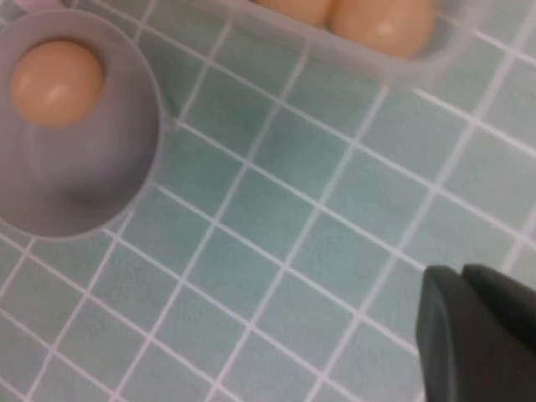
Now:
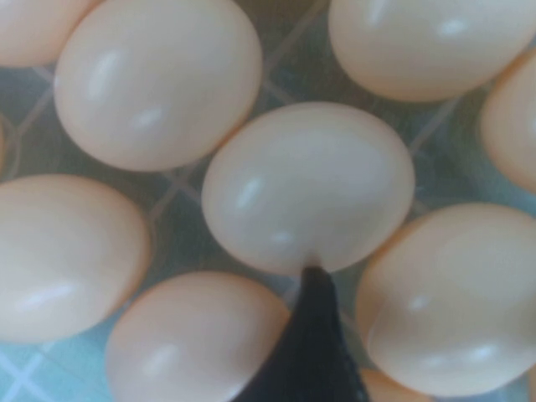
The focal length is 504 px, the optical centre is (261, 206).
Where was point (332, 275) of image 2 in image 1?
on the gripper
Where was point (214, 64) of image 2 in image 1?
out of view
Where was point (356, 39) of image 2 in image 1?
out of view
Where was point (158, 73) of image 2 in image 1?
out of view
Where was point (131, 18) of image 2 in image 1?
out of view
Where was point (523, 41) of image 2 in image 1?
out of view
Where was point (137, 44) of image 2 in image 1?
out of view
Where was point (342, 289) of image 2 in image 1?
on the gripper
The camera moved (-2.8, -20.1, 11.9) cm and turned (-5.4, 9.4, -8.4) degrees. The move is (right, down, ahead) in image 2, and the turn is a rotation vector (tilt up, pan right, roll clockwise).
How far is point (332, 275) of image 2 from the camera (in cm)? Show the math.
In image 1: it moves with the camera, so can't triangulate
Depth: about 10.6 cm
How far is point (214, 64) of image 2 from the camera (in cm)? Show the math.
In image 1: out of view, so can't triangulate
Depth: about 11.6 cm
